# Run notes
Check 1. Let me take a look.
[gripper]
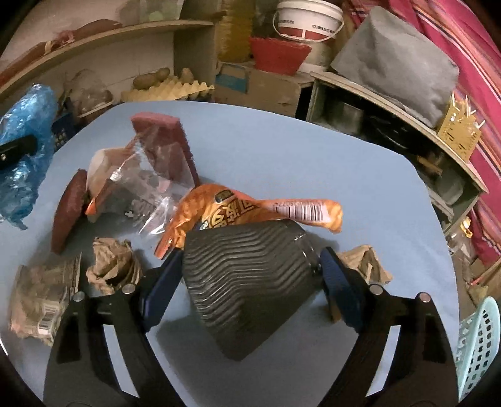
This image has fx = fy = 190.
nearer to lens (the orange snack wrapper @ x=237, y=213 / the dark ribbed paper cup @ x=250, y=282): the dark ribbed paper cup
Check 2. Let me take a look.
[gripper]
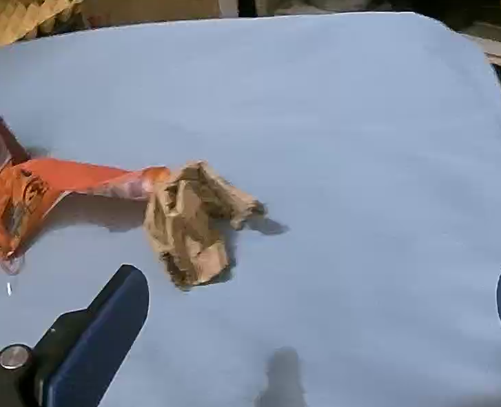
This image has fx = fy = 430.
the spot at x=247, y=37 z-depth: 39.1cm
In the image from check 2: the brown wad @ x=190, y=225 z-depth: 20.5cm
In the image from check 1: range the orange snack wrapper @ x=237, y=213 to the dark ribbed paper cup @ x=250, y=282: 4.7cm
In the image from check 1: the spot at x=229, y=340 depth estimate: 8.0cm
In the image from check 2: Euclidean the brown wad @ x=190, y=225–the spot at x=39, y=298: 10.1cm
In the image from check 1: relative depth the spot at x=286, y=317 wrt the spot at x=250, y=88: -48.5cm
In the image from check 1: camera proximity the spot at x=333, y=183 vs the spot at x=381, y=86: the spot at x=333, y=183
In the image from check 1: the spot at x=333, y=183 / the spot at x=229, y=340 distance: 20.5cm
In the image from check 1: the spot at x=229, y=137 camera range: 26.6cm
